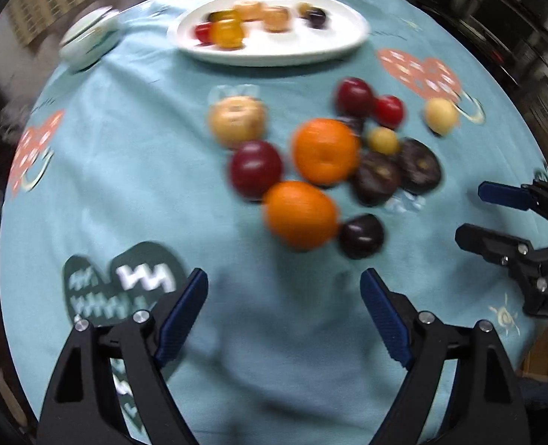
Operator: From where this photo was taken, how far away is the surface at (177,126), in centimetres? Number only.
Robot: 18.1
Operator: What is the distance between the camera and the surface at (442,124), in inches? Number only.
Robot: 6.4
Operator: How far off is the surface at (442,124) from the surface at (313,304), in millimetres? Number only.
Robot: 202
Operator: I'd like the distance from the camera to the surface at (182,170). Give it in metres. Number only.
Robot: 0.170
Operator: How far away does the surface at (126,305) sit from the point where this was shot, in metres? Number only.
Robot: 0.136
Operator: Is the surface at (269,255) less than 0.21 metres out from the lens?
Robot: yep
